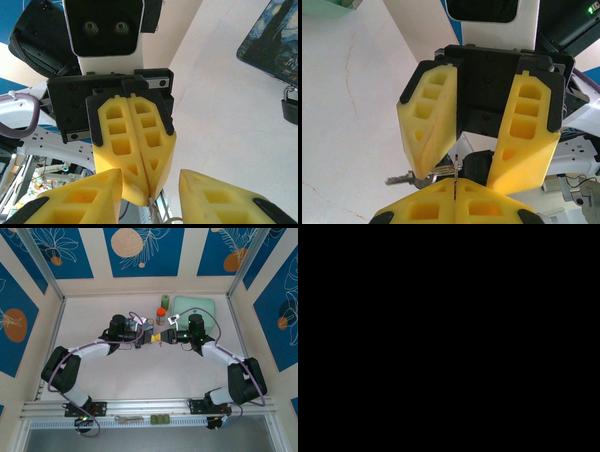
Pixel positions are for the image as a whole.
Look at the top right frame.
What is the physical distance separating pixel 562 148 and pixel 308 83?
0.43m

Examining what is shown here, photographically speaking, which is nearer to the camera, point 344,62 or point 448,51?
point 448,51

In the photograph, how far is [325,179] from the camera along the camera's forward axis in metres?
0.24

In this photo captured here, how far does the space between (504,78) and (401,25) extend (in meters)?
0.56

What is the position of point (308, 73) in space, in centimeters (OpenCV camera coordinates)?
(-19.2, -5.2, 26.9)

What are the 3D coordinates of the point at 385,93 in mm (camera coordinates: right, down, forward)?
(-134, -38, 406)

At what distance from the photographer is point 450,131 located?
125mm

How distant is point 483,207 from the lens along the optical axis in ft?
0.23

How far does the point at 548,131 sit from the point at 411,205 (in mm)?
63

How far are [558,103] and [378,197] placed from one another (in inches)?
11.85

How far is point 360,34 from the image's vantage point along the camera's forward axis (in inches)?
15.54

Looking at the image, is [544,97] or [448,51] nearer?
[544,97]

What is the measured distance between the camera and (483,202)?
7.1 cm

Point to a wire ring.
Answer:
(442, 170)

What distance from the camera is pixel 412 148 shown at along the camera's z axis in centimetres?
9.0

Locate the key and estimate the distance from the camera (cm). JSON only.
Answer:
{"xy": [455, 182], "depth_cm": 8.5}

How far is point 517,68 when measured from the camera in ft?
0.37

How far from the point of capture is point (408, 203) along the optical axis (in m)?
0.07

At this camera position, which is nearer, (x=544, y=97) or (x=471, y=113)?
(x=544, y=97)
